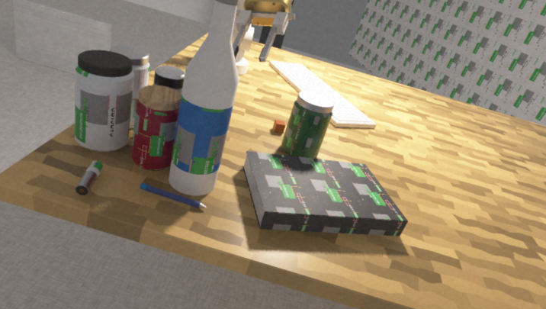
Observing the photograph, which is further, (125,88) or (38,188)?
(125,88)

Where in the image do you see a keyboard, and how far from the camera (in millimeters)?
(313,83), 1188 millimeters

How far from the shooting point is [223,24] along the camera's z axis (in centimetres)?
49.1

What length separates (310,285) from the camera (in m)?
0.518

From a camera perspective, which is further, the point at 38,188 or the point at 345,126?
the point at 345,126

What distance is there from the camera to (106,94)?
57.6 centimetres

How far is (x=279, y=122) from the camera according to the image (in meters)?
0.863

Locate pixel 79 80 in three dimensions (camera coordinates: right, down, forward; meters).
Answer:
(-0.290, -0.111, 0.570)

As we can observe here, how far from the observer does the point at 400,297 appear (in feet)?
1.725

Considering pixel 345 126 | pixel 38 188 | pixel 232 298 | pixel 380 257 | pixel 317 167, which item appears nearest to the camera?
pixel 38 188

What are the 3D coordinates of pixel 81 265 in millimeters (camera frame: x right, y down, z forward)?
(-699, 405, 1391)

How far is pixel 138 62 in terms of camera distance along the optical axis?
2.148ft

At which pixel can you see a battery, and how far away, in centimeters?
[89,178], 54.0 centimeters

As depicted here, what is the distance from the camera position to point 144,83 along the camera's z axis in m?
0.686

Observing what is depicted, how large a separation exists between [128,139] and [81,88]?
0.125m

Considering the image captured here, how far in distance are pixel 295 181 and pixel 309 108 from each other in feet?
0.530

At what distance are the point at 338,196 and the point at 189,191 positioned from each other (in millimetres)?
243

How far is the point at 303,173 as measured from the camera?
67.4 centimetres

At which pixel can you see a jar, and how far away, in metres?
(155,127), 0.577 metres

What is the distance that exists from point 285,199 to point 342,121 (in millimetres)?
448

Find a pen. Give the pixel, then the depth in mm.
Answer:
(171, 196), 570 mm
